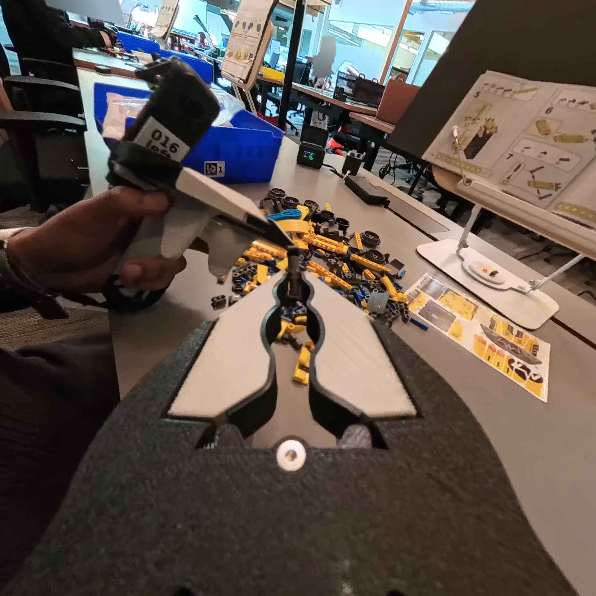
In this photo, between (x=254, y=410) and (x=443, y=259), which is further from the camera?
(x=443, y=259)

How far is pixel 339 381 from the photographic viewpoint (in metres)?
0.073

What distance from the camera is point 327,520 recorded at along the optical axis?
0.043m

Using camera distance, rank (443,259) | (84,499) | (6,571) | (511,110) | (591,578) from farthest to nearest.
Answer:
1. (443,259)
2. (511,110)
3. (591,578)
4. (6,571)
5. (84,499)

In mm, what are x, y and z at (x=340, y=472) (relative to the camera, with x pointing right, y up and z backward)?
(8, -35, -49)

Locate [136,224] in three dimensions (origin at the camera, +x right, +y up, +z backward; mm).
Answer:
(-131, 60, -202)

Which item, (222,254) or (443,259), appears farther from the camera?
(443,259)

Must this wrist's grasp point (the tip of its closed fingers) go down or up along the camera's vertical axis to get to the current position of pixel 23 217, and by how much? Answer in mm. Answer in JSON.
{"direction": "up", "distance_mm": 417}

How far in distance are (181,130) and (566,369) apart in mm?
529

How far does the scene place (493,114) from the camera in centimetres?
35.3

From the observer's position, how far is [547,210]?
1.052 ft

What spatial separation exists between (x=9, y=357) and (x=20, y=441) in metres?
0.106

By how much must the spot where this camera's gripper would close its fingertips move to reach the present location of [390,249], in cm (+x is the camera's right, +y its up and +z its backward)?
(17.1, 7.7, -31.3)

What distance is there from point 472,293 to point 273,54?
5.850 meters

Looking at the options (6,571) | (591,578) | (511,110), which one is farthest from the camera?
(511,110)

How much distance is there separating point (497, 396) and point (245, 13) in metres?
1.598

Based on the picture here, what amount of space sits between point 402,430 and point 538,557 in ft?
0.088

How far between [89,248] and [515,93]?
1.748 ft

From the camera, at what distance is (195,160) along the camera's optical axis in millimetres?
439

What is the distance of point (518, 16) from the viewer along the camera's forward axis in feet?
1.109

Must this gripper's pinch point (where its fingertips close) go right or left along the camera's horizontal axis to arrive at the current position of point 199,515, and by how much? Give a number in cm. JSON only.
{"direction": "left", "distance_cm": 1.7}

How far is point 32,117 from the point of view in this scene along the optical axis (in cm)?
70.2

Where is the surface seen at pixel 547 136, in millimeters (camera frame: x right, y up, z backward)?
(314, 203, -315)

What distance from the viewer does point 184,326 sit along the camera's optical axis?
245 millimetres

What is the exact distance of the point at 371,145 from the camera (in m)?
2.403

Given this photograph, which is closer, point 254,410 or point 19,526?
point 254,410

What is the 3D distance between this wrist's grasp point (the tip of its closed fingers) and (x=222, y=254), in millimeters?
86
